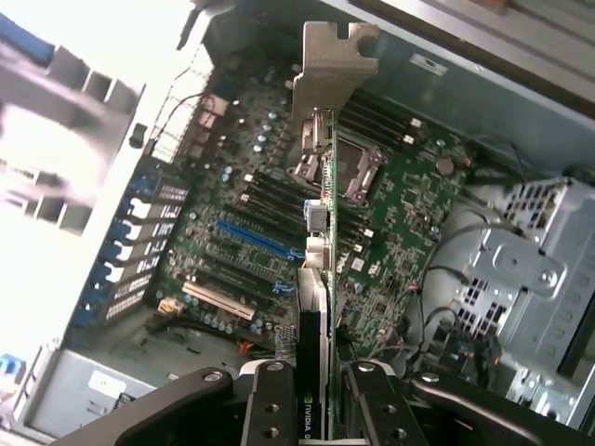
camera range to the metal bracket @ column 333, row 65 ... 110 mm
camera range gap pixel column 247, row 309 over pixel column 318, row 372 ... 295 mm
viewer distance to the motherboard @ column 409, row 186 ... 427 mm
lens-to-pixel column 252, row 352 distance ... 395 mm
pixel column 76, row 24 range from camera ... 434 mm
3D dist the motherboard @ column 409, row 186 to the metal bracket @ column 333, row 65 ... 340 mm
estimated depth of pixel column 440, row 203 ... 429 mm
